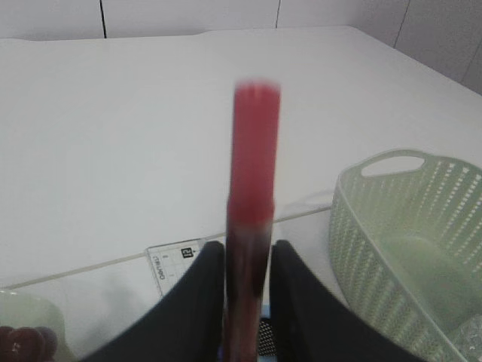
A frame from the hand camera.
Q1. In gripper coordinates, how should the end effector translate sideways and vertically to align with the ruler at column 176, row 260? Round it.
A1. It's 6 cm to the left and 13 cm down in the gripper's frame.

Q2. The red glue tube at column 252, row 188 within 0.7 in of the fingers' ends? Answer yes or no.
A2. No

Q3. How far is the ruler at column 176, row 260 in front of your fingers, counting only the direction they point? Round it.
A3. Around 19 cm forward.

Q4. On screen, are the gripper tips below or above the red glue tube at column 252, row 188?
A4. In the photo, the gripper tips are below the red glue tube at column 252, row 188.

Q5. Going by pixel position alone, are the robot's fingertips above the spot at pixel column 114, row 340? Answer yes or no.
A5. Yes.

